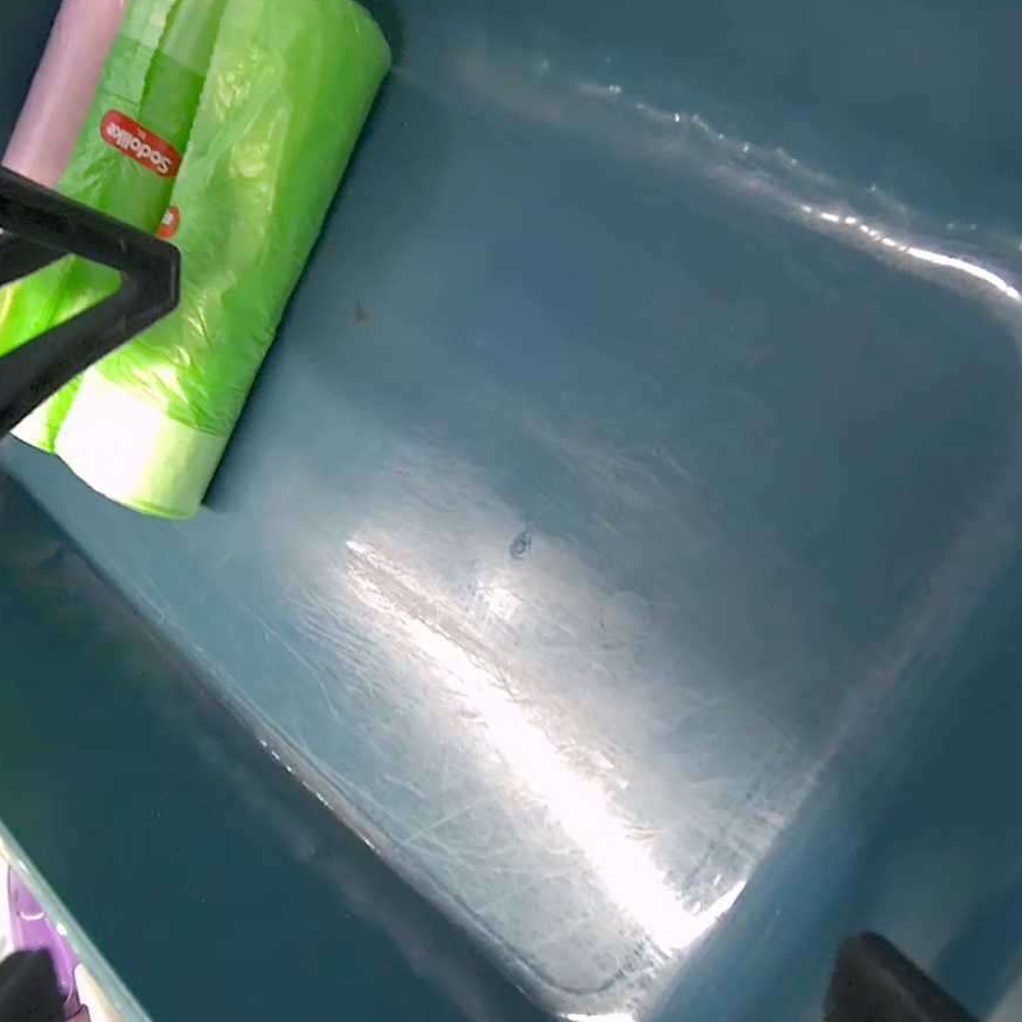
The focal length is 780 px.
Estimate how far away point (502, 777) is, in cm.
21.5
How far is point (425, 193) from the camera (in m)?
0.233
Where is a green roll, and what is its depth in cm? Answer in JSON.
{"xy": [299, 60], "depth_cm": 20.9}
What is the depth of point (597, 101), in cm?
20.7
